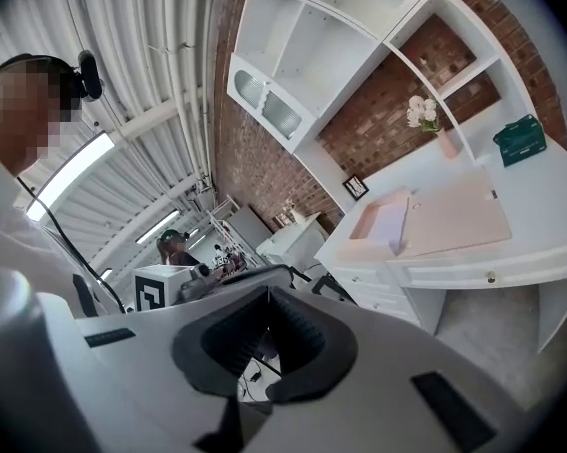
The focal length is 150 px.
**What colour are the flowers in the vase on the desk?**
White

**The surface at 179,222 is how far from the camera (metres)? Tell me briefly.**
About 3.82 m.

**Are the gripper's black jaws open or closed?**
Mostly closed, tips together

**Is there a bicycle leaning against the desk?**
No

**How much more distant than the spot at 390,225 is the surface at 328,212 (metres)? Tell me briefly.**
by 1.00 m

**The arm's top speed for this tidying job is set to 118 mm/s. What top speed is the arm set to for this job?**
118 mm/s

